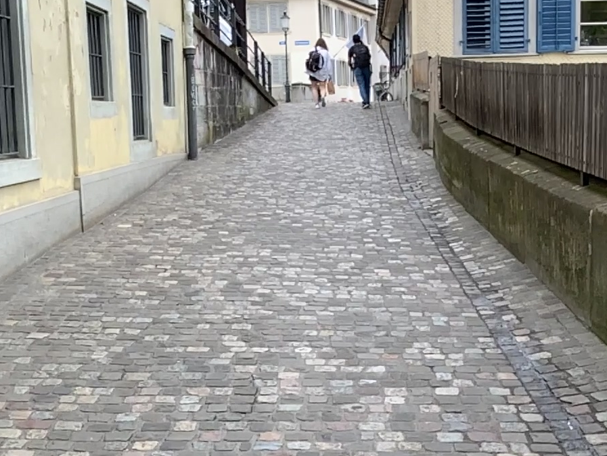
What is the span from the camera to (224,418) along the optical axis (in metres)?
4.21

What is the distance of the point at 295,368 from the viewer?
4857 mm

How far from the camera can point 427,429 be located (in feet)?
13.4

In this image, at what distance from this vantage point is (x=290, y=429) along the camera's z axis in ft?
13.4
